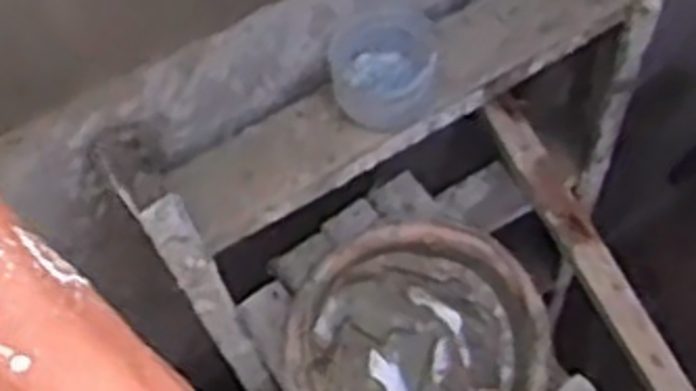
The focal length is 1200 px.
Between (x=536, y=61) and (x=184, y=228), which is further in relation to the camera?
(x=536, y=61)

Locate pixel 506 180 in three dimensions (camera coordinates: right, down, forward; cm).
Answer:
(19.0, -1.7, 145.6)

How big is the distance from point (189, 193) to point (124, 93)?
145 mm

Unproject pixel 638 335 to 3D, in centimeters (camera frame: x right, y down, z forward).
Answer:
(34.5, 16.7, 144.5)

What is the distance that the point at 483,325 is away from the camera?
4.095ft

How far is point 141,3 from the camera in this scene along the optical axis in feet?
2.537

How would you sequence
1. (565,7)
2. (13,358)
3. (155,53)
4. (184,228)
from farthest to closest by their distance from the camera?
(565,7), (184,228), (155,53), (13,358)

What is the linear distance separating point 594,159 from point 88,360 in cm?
111.6

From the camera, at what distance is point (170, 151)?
1.022 meters

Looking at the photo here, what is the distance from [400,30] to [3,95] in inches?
14.92

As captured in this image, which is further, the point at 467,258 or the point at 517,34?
the point at 467,258

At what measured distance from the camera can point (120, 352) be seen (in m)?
0.434

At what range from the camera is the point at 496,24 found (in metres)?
1.063

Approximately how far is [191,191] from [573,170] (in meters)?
0.606

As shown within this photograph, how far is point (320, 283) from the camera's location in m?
1.188

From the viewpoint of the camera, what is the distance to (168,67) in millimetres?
897

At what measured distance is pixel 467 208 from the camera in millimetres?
1458

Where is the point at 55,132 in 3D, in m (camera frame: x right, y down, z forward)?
(-0.209, -0.045, 0.852)

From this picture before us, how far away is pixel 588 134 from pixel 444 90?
1.610 feet

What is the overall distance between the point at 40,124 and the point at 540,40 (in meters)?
0.453

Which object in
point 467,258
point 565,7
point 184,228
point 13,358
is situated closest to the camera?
point 13,358

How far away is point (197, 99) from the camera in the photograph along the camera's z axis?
954 mm

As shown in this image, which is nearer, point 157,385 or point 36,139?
point 157,385
